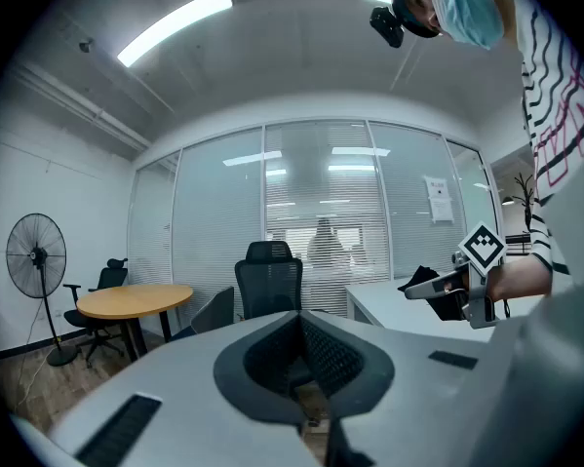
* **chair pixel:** (x=271, y=282)
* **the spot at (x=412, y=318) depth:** 432 mm.
